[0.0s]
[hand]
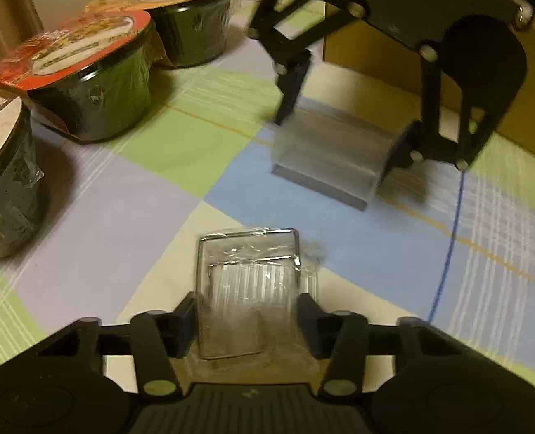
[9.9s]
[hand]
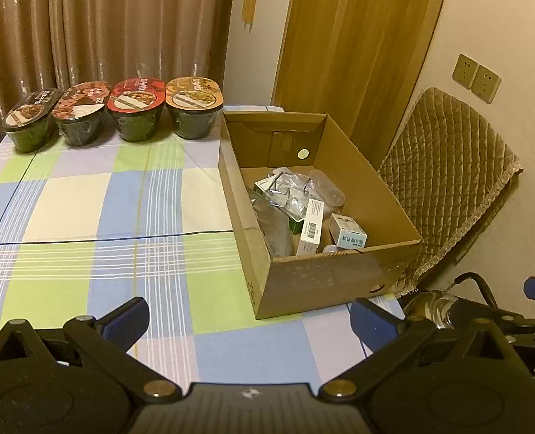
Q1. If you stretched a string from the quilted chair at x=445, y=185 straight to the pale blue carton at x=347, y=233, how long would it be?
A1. Taking depth into account, the quilted chair at x=445, y=185 and the pale blue carton at x=347, y=233 are 55.6 centimeters apart.

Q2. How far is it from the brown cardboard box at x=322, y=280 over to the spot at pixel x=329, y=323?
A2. In the real scene, the brown cardboard box at x=322, y=280 and the spot at pixel x=329, y=323 are separated by 9.3 centimeters, point to point.

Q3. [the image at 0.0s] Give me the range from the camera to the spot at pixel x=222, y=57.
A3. As far as I can tell, the spot at pixel x=222, y=57 is 32.1 centimeters from the camera.

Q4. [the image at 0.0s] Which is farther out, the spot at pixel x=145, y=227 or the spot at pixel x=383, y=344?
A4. Comparing the spot at pixel x=383, y=344 and the spot at pixel x=145, y=227, the more distant object is the spot at pixel x=145, y=227.

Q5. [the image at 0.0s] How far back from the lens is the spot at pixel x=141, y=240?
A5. The camera sees the spot at pixel x=141, y=240 at a depth of 19.7 centimeters.

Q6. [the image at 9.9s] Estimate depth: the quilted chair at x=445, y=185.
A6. As far as I can tell, the quilted chair at x=445, y=185 is 78.0 centimeters from the camera.

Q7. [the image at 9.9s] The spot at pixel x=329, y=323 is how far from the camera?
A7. The distance between the lens and the spot at pixel x=329, y=323 is 41.1 centimeters.

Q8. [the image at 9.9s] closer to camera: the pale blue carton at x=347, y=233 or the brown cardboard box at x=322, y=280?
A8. Of the brown cardboard box at x=322, y=280 and the pale blue carton at x=347, y=233, the one nearer the lens is the brown cardboard box.

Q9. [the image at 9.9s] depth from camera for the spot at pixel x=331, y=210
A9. Along the camera's viewing axis, the spot at pixel x=331, y=210 is 53.0 centimeters out.

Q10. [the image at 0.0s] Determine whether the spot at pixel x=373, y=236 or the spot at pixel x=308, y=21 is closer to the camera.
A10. Comparing the spot at pixel x=373, y=236 with the spot at pixel x=308, y=21, the nearer to the camera is the spot at pixel x=373, y=236.

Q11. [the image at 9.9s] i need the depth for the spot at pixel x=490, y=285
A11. Looking through the camera, the spot at pixel x=490, y=285 is about 70.8 centimeters away.

